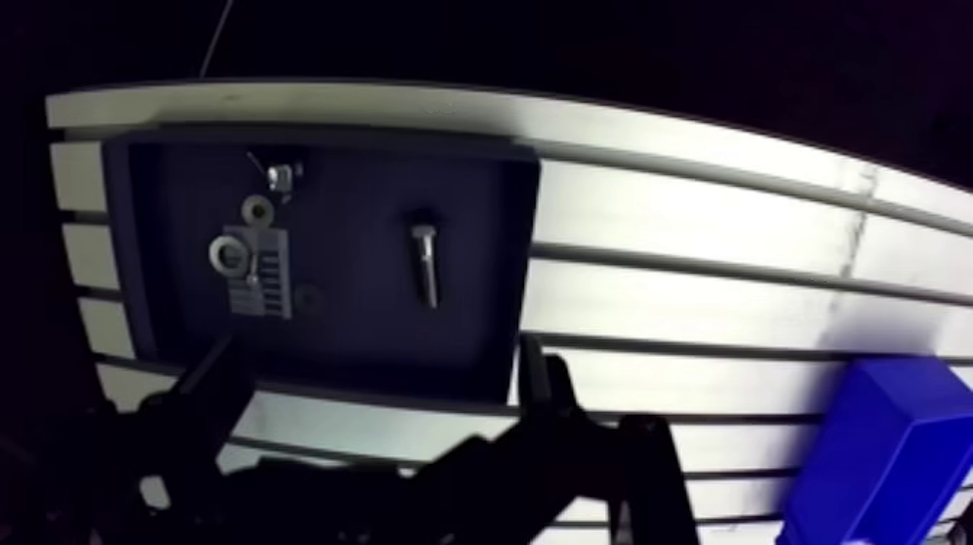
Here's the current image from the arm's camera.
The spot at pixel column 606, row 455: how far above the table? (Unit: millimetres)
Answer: 161
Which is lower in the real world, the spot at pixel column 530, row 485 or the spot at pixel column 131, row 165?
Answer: spot at pixel column 131, row 165
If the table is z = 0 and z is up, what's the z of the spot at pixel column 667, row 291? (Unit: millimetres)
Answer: 0
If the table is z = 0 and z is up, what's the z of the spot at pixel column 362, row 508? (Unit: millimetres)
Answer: 191
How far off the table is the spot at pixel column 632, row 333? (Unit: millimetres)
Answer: 0
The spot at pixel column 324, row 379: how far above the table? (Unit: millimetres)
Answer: 21
